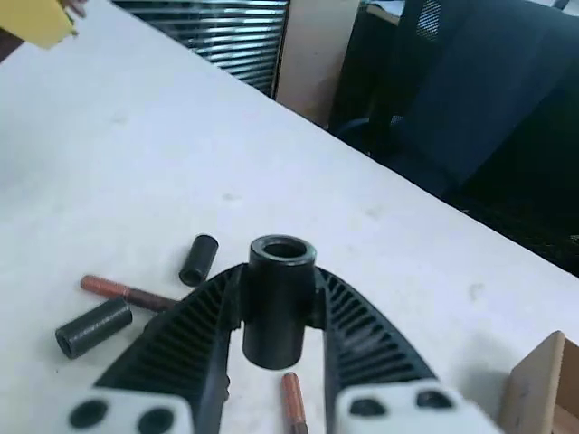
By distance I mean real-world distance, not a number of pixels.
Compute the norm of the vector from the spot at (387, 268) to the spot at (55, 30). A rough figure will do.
291 mm.

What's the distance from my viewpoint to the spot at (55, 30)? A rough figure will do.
139 mm.

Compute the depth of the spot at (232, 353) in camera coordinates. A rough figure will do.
246 mm.

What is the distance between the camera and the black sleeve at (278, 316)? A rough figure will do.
120 mm.

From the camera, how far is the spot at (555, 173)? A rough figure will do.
563 mm.

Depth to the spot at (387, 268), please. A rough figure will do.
356 mm.

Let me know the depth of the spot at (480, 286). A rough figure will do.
379 mm.

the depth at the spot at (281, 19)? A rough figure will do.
1088 mm.

